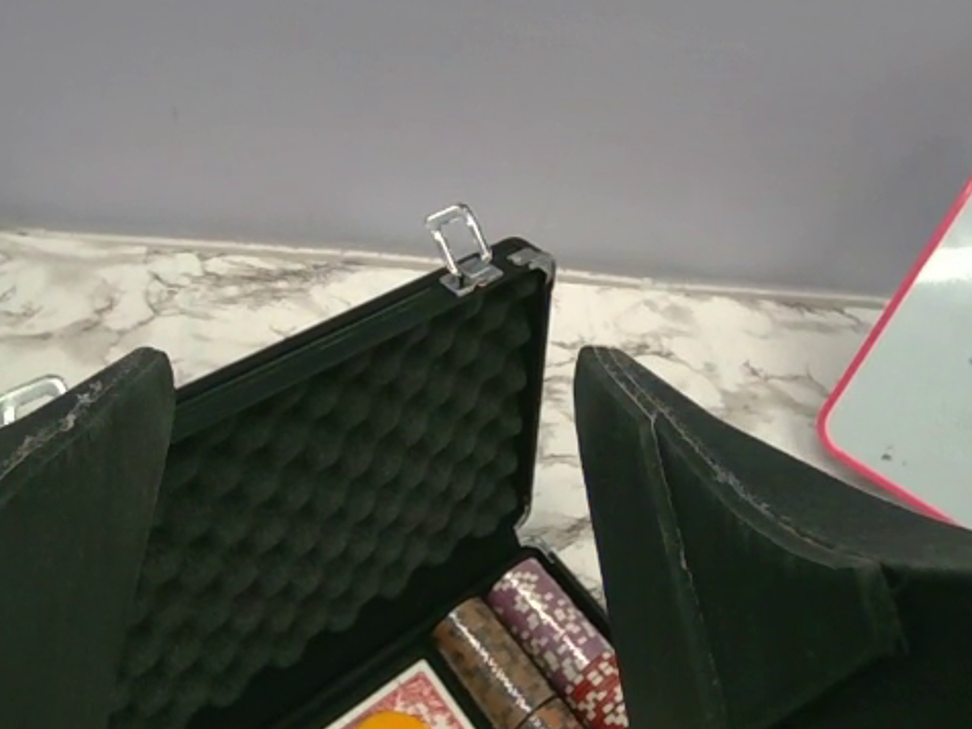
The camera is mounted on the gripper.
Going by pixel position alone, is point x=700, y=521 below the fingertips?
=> Yes.
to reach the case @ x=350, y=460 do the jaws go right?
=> No.
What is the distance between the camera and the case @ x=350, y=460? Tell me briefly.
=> The distance between the lens and the case @ x=350, y=460 is 43.2 centimetres.
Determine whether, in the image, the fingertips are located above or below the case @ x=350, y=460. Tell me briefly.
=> The fingertips appear above the case @ x=350, y=460 in the image.
